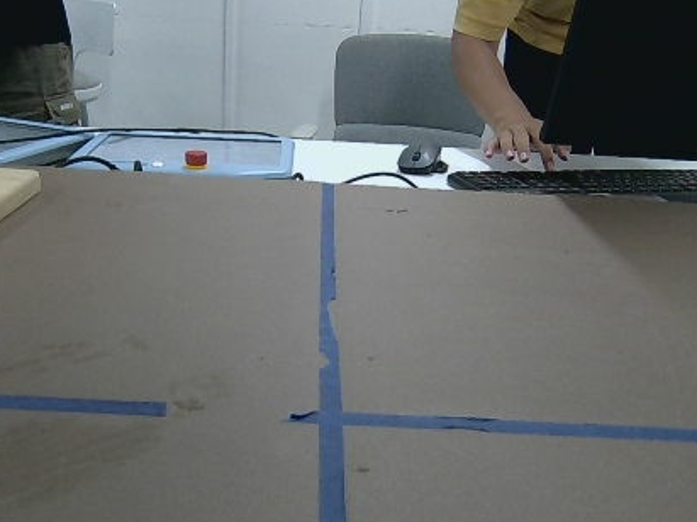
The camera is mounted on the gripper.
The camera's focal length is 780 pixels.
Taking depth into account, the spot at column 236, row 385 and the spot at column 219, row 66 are 91.1 in apart.
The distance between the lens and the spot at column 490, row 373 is 15.3 in.
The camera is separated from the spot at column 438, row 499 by 11.5 in.
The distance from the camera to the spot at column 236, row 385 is 14.1 in.
